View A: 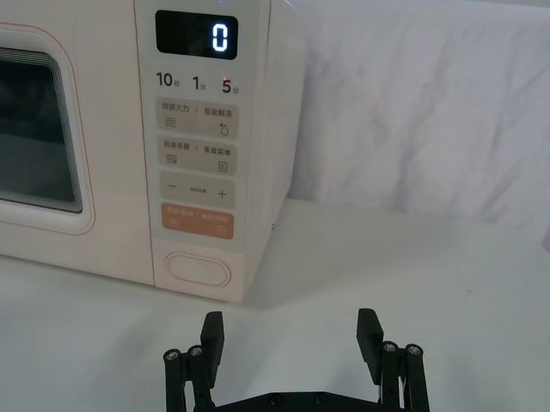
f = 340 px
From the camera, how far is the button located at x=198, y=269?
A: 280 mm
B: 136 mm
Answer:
A
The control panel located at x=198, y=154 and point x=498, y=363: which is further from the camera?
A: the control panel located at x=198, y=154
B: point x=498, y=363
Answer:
B
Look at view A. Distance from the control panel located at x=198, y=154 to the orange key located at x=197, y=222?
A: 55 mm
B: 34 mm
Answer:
A
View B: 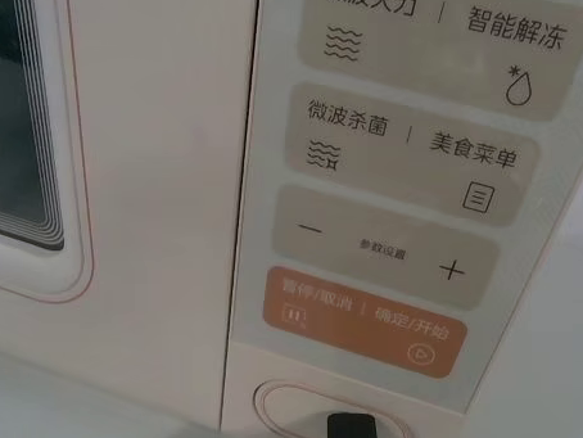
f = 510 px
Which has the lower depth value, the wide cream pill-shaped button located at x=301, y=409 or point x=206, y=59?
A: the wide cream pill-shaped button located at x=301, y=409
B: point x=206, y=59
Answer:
B
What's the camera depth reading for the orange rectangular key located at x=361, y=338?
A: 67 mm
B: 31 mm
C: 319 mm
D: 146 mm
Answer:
D
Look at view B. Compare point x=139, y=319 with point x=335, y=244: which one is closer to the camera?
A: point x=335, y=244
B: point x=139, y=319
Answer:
A
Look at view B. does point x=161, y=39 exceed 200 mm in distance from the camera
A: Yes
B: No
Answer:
B
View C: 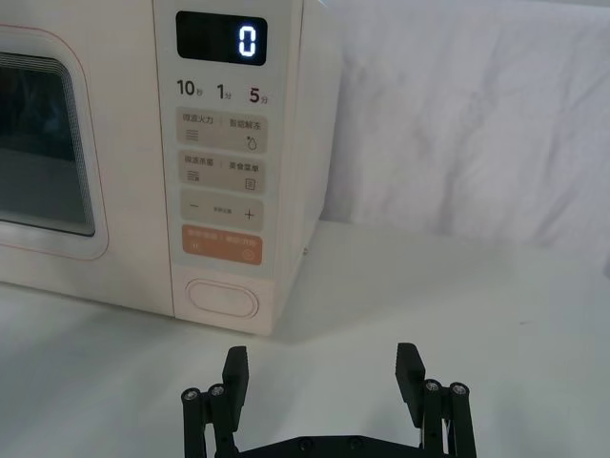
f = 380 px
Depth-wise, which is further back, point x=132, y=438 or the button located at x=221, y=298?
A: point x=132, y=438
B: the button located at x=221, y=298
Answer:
B
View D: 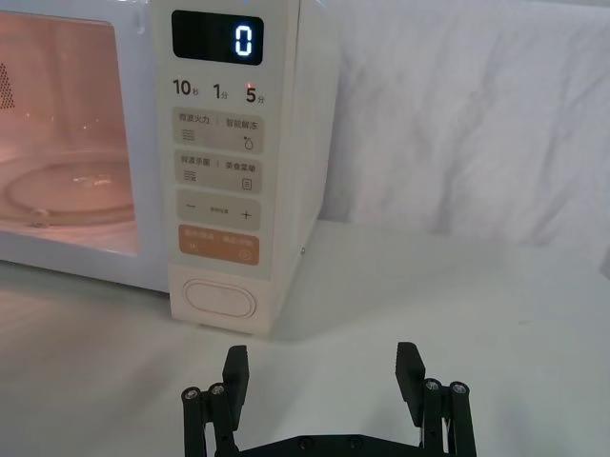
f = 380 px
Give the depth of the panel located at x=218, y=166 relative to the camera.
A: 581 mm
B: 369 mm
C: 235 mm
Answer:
C
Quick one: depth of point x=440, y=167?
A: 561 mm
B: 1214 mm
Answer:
A
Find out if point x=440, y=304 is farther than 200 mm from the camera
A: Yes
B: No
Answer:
A
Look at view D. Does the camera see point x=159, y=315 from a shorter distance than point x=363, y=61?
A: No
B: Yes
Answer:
B
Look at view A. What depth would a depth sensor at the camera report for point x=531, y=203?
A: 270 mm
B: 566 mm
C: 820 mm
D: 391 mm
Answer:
B
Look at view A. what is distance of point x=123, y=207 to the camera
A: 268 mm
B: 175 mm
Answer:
A
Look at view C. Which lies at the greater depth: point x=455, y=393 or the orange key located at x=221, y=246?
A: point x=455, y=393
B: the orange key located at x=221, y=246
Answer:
B
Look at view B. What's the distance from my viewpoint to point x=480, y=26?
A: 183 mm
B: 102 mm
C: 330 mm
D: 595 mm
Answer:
B
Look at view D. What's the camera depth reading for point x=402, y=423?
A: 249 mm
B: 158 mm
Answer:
A
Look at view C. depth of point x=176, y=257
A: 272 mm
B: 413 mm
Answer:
A
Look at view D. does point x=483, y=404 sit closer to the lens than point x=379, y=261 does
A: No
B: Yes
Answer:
B
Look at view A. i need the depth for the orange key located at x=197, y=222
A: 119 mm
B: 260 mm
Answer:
B
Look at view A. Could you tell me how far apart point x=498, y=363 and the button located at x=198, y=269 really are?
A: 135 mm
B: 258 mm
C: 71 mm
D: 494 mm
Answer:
B
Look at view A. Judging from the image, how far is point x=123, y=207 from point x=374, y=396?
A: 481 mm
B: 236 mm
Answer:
B
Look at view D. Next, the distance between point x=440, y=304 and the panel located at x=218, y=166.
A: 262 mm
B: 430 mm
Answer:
A
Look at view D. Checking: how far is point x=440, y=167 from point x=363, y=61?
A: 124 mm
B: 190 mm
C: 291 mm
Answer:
B
